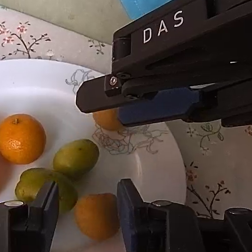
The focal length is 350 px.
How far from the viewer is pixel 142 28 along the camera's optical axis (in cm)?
13.1

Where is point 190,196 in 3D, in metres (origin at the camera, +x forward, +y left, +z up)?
(0.249, -0.047, -0.051)

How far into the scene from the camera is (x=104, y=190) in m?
0.230

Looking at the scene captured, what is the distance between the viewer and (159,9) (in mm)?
124

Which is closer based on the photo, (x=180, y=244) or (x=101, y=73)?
(x=180, y=244)

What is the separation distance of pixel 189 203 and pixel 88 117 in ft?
0.331

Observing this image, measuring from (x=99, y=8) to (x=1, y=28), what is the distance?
0.102m

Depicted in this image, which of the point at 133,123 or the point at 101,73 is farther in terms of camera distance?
the point at 101,73

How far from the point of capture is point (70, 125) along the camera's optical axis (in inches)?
10.38

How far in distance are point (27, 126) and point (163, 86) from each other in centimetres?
10.5

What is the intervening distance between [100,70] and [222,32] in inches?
8.72

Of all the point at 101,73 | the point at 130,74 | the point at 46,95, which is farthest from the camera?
the point at 101,73

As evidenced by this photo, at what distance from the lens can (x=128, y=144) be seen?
26.1 cm

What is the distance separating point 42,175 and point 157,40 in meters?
0.113

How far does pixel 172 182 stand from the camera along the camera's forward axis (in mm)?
236

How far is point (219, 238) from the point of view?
0.100m

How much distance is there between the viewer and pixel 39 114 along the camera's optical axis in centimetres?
26.4

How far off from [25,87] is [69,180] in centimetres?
10.3

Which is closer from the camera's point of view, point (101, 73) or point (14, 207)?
point (14, 207)

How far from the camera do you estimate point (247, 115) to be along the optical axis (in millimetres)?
181

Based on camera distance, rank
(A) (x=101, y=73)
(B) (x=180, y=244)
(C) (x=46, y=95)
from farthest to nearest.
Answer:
(A) (x=101, y=73)
(C) (x=46, y=95)
(B) (x=180, y=244)

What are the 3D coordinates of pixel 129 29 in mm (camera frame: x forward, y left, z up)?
(137, -2, 38)

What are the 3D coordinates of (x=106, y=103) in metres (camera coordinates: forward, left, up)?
(0.185, 0.010, 0.012)
